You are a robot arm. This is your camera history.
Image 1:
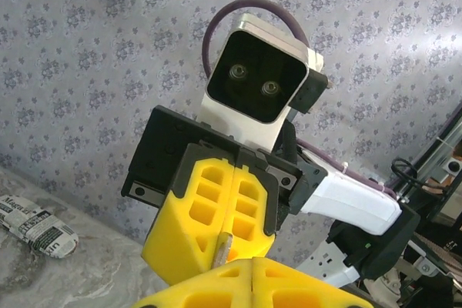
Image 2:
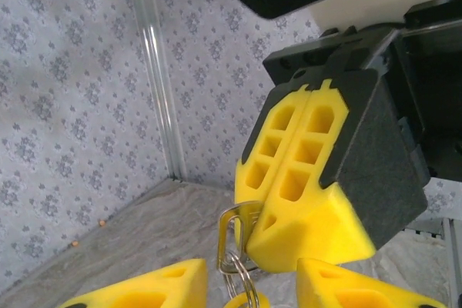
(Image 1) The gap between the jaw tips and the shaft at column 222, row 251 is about 2cm.
